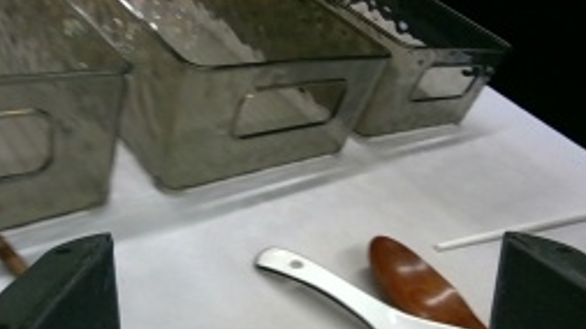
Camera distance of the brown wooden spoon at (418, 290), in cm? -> 25.1
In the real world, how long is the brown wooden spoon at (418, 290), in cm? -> 5.8
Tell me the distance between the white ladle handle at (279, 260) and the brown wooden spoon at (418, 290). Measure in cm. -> 7.1
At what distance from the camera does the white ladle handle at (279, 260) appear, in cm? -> 24.9
